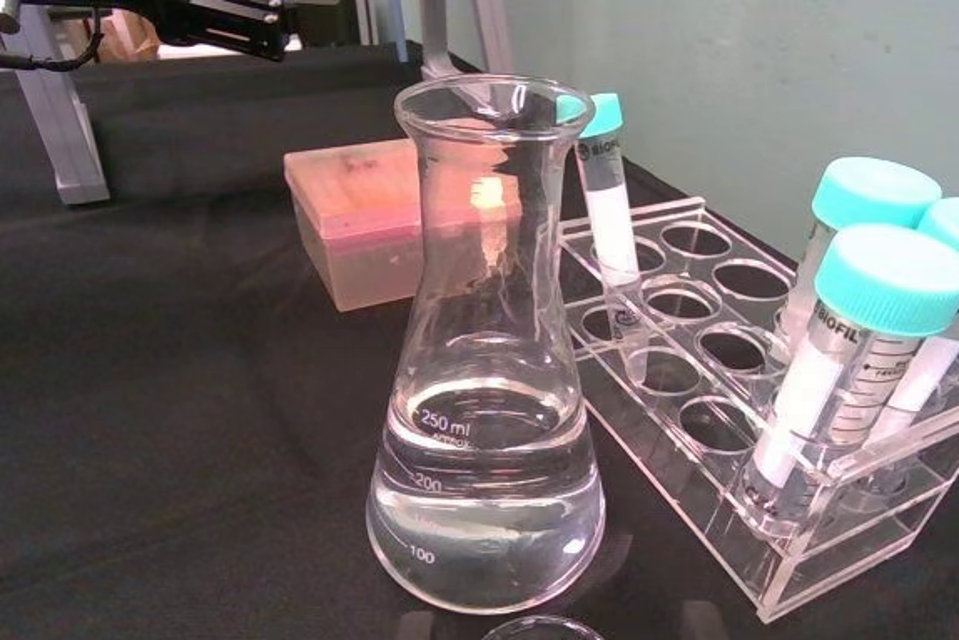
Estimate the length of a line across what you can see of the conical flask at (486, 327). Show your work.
Actual size: about 15.7 cm
Edges: (486, 74), (486, 615)
Size in pixels = 615 - 74 = 541 px
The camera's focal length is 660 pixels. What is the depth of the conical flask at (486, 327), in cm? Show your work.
Depth = focal length * actual size / size in pixels = 660 * 15.7 / 541 = 19.2 cm
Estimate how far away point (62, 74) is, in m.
0.39
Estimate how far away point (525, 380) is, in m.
0.18
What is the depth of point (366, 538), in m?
0.24
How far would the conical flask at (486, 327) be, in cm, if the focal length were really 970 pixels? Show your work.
Depth = focal length * actual size / size in pixels = 970 * 15.7 / 541 = 28.1 cm
